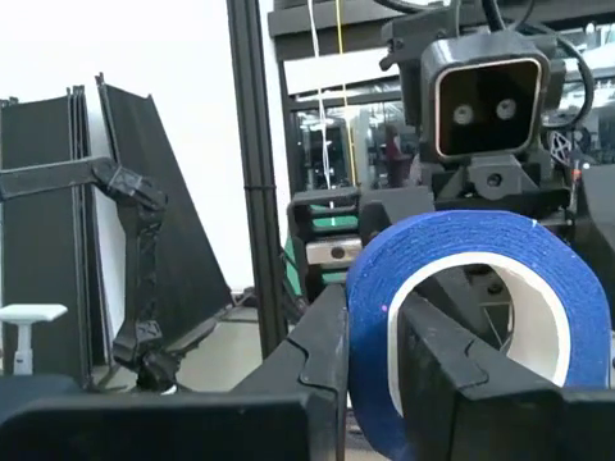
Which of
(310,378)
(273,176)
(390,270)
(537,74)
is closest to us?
(310,378)

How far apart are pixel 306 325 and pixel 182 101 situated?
131.49 inches

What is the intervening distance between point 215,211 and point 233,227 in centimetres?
19.0

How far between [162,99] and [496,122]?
322.3cm

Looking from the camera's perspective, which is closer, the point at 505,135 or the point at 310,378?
the point at 310,378

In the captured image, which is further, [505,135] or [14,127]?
[14,127]

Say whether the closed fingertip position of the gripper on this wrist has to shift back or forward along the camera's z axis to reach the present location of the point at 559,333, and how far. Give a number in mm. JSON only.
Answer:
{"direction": "back", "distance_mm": 18}

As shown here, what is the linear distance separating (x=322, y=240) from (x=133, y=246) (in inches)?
21.90

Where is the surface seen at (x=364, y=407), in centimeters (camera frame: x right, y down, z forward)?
(1.3, 3.9, 9.0)

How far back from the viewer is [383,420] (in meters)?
0.090

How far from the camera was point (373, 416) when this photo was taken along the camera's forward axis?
9.0 centimetres

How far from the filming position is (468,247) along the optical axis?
91 mm

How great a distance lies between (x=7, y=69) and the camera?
9.212 ft

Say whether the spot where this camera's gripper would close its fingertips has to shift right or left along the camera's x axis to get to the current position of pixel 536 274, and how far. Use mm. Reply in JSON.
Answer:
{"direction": "right", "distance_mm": 35}

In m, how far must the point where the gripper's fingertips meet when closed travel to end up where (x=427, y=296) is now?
0.019

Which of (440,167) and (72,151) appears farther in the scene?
(72,151)

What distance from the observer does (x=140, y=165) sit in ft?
8.964

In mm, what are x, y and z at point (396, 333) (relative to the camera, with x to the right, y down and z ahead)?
(20, 23, 89)

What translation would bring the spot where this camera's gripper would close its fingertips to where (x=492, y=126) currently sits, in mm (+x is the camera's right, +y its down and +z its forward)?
(69, -67, 79)

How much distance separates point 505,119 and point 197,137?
3.274m

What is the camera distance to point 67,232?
8.187 ft

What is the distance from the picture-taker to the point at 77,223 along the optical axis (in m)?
2.497

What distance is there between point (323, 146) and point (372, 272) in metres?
3.586

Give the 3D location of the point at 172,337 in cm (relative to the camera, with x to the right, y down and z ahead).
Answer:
(-88.5, 70.4, 278.3)

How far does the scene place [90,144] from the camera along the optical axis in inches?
101.23

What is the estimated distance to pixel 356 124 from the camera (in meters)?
3.509

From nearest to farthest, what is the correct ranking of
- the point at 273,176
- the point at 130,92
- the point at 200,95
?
the point at 273,176 < the point at 130,92 < the point at 200,95
